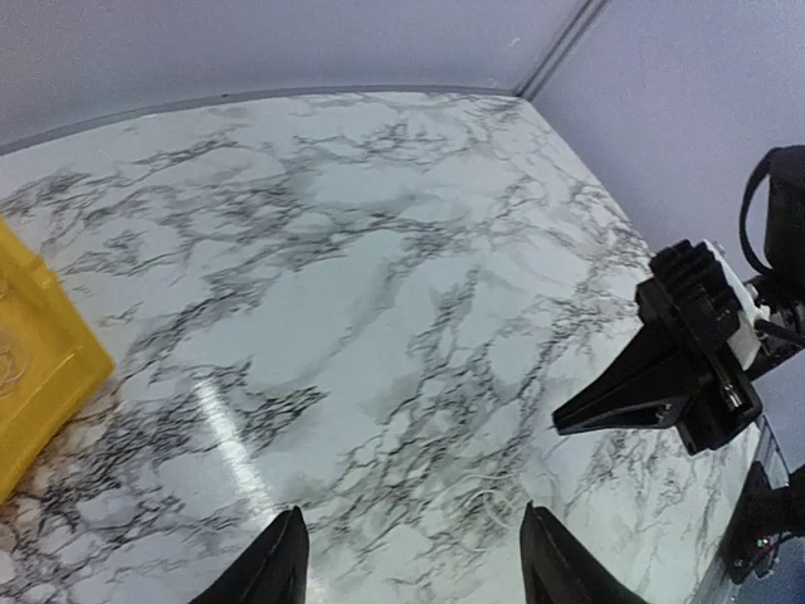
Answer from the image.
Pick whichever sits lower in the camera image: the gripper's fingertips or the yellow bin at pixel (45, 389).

The gripper's fingertips are lower in the camera image.

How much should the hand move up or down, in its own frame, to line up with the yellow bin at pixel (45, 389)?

Move the gripper 2.3 cm down.

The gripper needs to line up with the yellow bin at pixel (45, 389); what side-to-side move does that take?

20.1 cm to the left, approximately.

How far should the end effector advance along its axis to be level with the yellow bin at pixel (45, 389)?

Something like 7.4 cm.

